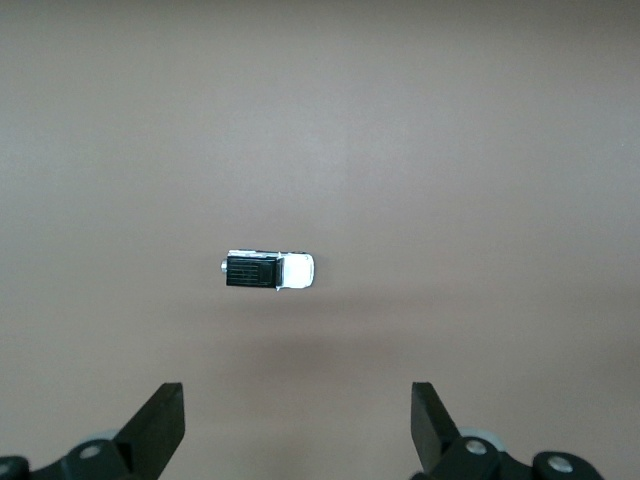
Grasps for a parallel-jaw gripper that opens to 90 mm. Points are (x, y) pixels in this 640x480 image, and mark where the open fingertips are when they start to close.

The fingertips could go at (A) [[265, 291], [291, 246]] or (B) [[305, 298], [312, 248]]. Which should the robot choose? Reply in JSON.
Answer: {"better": "A", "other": "off_balance"}

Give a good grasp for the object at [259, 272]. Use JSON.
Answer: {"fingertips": [[268, 291], [270, 246]]}

